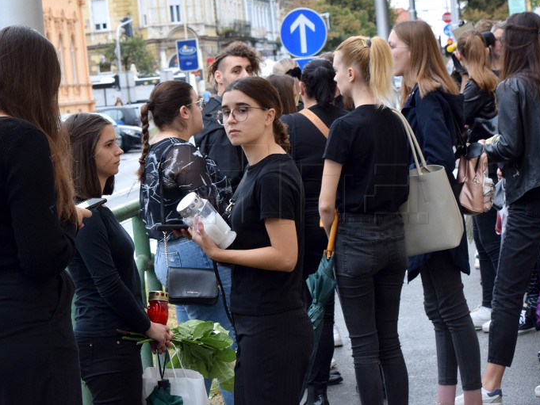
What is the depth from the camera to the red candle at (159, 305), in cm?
425.0
